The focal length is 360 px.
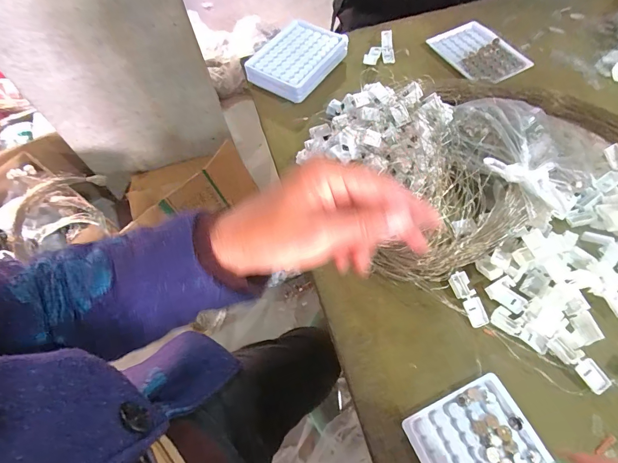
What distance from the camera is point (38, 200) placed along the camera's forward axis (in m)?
0.885

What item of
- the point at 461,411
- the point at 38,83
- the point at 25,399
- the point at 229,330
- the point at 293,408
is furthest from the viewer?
the point at 229,330

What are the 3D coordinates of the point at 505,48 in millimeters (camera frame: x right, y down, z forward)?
(298, -279, 548)

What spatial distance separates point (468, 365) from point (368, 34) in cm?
52.7

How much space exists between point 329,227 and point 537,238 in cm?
25.3

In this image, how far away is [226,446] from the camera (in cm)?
44.4

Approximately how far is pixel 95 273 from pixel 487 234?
36.3 centimetres

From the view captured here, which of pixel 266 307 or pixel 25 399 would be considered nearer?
pixel 25 399

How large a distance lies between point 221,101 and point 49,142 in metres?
0.662

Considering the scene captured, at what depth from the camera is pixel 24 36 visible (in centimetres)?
74.2

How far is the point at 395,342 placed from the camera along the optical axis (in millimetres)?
351

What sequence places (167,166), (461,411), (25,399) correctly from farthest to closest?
(167,166)
(461,411)
(25,399)

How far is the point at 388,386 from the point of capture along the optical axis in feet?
1.095

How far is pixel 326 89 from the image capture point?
1.747 feet

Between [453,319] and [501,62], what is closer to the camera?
[453,319]

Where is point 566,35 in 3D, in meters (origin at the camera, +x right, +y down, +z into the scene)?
(0.408, -0.312, 0.572)

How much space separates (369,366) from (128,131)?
37.91 inches

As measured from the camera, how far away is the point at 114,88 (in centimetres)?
89.1

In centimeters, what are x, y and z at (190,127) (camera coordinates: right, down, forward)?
(-36.4, -31.8, 110.6)

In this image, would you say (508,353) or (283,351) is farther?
(283,351)

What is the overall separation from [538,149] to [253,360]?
473 mm

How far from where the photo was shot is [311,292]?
111.6 cm

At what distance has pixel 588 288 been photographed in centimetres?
35.0
